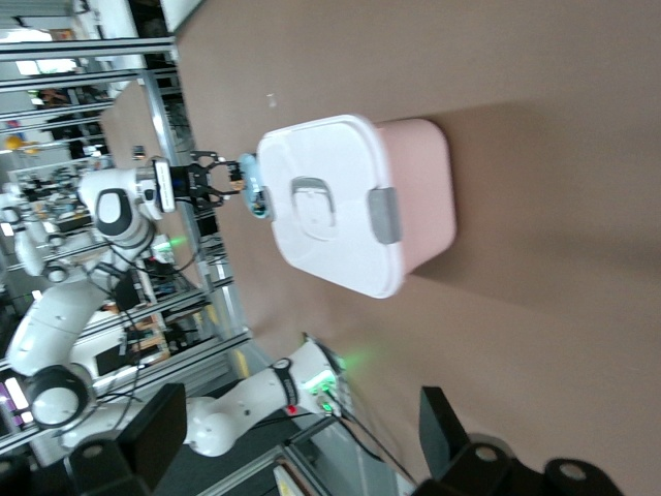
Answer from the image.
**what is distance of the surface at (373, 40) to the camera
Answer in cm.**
~60 cm.

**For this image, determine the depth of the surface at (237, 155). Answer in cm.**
~121 cm.

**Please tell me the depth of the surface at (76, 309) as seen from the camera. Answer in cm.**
~84 cm.

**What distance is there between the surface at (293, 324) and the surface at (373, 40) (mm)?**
~866 mm.

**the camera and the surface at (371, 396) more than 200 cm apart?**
Nope.

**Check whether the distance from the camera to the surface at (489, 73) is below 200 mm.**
Nope.

